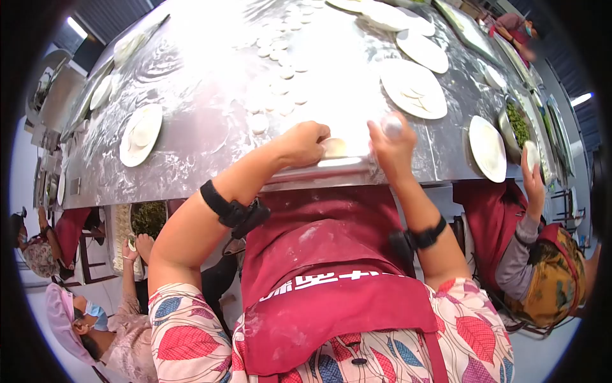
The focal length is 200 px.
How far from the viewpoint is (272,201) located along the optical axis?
16.63 inches

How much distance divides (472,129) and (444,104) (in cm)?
11.6

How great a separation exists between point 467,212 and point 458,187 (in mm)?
105

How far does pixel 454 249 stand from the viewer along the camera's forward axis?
0.879 ft

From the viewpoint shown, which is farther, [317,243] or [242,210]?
[317,243]

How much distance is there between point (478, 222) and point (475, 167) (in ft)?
0.721

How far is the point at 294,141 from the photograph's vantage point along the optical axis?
25.3cm

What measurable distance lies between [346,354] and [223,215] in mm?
214

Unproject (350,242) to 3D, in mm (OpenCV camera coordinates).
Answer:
(72, 80, 334)

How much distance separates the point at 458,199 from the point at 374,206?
44.5 cm

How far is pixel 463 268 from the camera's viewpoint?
25.9cm

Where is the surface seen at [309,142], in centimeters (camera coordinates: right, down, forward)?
(0.0, -7.7, 26.9)

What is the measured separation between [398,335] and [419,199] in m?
0.212

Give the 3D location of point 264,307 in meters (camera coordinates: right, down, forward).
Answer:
(-0.060, 0.149, 0.228)

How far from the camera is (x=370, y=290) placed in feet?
0.701

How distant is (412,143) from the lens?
0.260 m

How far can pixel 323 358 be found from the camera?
0.471 ft

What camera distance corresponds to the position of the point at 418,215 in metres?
0.284

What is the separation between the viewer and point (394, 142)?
266 millimetres
